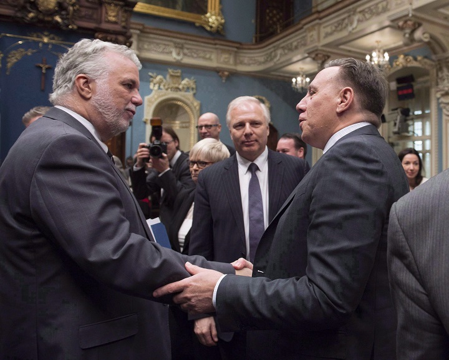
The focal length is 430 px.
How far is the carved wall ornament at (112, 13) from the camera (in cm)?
637.9
